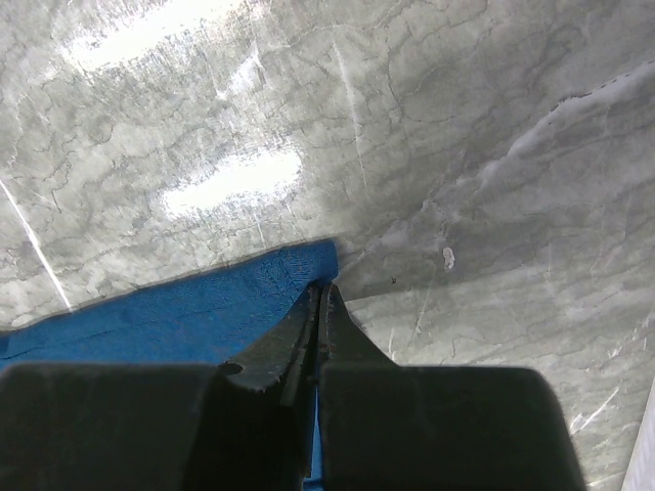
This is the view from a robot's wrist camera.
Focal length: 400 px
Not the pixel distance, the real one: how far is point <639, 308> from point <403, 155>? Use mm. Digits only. 101
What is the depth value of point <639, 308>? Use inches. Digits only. 5.4
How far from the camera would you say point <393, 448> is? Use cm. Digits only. 3.0
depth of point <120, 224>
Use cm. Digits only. 14.3
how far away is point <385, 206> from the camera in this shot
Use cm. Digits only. 12.6
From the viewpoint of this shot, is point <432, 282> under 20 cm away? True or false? true
